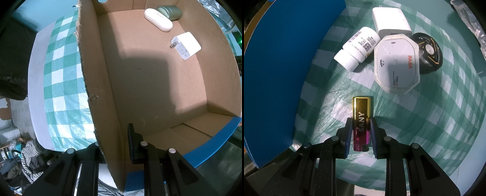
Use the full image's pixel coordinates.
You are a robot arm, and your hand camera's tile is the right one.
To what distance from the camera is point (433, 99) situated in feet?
0.37

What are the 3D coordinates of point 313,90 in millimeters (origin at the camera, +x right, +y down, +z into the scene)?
(-70, -10, 123)

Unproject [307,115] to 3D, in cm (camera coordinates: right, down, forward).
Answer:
(-8.5, 2.9, 12.8)

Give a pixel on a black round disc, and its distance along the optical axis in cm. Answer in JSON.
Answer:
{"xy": [429, 52], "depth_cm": 8.5}

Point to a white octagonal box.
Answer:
(395, 63)

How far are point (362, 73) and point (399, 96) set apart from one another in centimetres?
5.7

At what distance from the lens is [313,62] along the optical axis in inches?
4.75

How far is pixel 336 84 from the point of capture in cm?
12.0

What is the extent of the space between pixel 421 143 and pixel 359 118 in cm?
11.7

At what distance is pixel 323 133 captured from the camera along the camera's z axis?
0.13m

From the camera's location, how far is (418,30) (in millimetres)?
104

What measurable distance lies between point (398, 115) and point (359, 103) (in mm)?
55

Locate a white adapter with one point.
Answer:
(390, 21)

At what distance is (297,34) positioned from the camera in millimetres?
61

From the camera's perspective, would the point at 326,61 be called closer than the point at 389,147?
No

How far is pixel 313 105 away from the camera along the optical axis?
0.12 m

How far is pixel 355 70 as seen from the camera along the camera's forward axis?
0.12 metres

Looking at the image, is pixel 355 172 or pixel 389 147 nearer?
pixel 389 147

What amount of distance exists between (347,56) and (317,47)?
6.1 centimetres

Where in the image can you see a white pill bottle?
(357, 48)

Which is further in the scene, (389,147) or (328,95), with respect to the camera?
(328,95)

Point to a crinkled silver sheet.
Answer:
(471, 22)
